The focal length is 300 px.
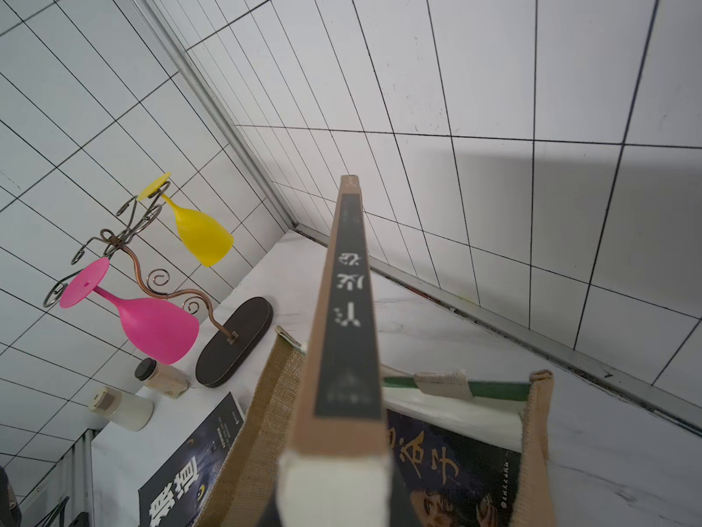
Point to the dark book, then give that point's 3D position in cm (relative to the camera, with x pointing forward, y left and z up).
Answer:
(453, 460), at (36.7, -12.5, -22.5)

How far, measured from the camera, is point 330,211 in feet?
2.223

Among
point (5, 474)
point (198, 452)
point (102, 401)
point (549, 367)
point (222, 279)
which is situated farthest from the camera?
point (222, 279)

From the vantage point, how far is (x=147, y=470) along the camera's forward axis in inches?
22.54

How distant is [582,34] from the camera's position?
0.192m

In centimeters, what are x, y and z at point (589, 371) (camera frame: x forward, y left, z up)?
(40.1, -31.3, -13.2)

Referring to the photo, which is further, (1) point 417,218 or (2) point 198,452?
(2) point 198,452

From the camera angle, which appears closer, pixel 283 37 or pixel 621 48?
pixel 621 48

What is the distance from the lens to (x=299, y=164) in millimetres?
617

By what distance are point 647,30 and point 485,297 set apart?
0.358 meters

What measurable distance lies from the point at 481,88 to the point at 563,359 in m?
0.357

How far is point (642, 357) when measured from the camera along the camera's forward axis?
0.349 m

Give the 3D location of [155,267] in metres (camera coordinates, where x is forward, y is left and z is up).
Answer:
(0.714, 0.489, -0.010)

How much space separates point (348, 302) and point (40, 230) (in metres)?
0.773

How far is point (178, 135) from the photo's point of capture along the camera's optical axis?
666mm

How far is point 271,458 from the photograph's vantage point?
72mm

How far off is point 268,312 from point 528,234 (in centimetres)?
53.8

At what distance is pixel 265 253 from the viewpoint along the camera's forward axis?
91.6 cm
